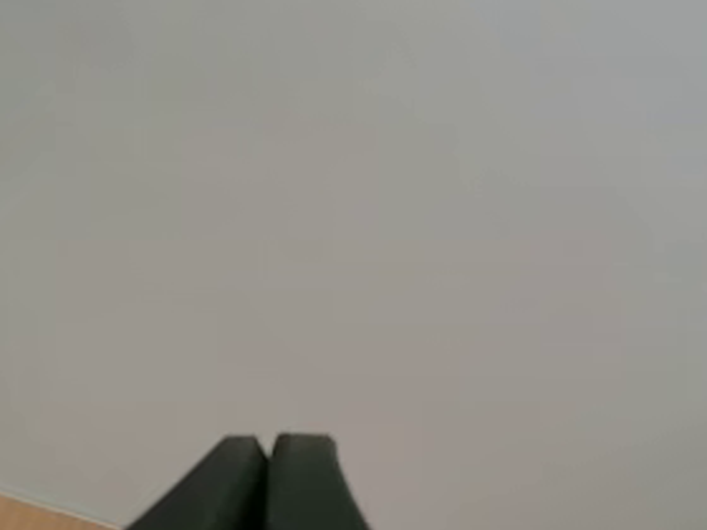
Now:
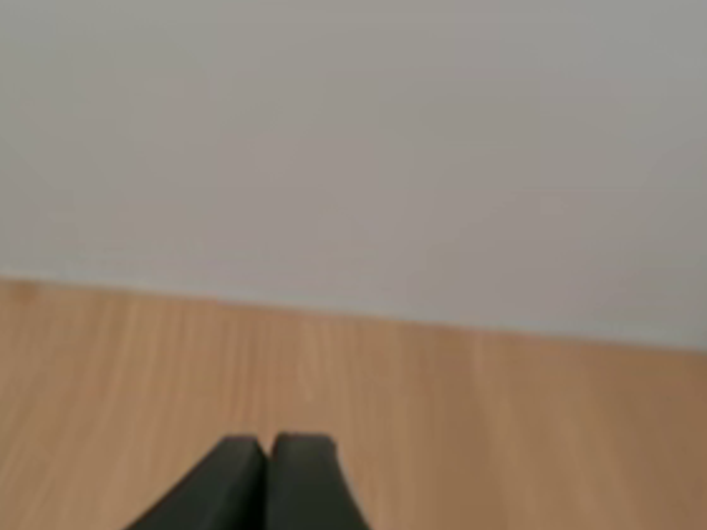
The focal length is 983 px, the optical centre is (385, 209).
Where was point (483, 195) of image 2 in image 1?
[442, 455]
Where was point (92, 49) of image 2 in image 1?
[51, 232]
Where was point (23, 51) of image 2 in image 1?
out of view
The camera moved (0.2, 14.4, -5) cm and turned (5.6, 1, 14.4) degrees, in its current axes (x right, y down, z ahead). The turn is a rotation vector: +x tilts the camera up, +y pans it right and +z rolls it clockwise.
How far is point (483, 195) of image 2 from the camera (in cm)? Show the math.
Same point in image 1: (442, 455)
Lens distortion: small
Corrected for the turn = (442, 455) rotated by (-5.6, -1, -14.4) degrees = (500, 538)
Shift in y = 538 - 195 = 343 px
Pixels from centre = 538 - 209 = 329 px
Depth = (focal length · move down - pixels from centre · move ahead) / shift = (983 · 14.4 - 329 · (-5)) / 343 = (14155.2 - (-1645)) / 343 = 15800.2 / 343 = 46.1 cm
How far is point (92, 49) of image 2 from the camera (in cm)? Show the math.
Same point in image 1: (51, 232)
Lens distortion: small
Corrected for the turn = (51, 232) rotated by (-5.6, -1, -14.4) degrees = (57, 414)
Shift in y = 414 - 49 = 365 px
Pixels from centre = 414 - 209 = 205 px
Depth = (focal length · move down - pixels from centre · move ahead) / shift = (983 · 14.4 - 205 · (-5)) / 365 = (14155.2 - (-1025)) / 365 = 15180.2 / 365 = 41.6 cm
